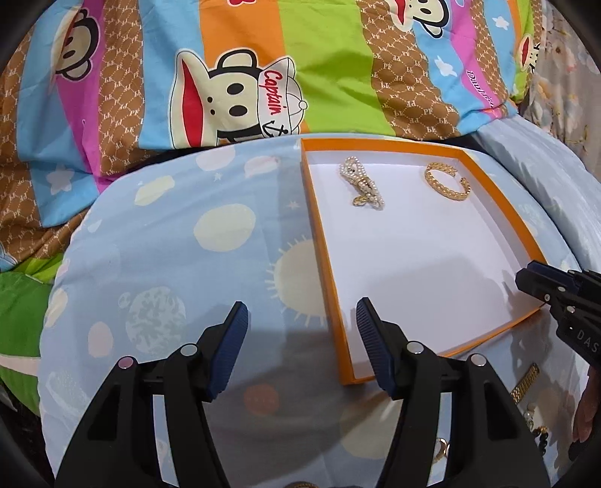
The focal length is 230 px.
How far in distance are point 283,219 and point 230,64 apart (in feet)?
0.89

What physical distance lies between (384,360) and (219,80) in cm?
35.7

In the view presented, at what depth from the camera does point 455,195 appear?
0.20m

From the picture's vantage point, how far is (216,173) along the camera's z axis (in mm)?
220

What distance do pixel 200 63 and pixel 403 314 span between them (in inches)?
14.71

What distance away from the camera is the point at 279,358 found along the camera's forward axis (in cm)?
11.7

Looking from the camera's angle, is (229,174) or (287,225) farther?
(229,174)

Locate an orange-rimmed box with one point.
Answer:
[322, 240]

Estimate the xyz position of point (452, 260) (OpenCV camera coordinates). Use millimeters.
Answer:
(123, 14, 157)

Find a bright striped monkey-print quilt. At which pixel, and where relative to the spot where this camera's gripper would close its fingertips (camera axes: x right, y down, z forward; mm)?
(263, 75), offset (-57, -296, 156)

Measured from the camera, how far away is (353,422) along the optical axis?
9.2cm

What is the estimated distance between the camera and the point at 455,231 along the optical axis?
177 millimetres

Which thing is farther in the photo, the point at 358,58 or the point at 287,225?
the point at 358,58

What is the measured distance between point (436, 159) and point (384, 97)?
168 millimetres

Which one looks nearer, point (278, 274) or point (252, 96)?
point (278, 274)

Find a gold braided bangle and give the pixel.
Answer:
[447,181]

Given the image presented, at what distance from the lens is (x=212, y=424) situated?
0.09 meters

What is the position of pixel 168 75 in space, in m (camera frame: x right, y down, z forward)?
(-0.203, -0.259, 0.241)

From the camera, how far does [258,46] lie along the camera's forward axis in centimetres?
25.6

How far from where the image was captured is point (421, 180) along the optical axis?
0.22m
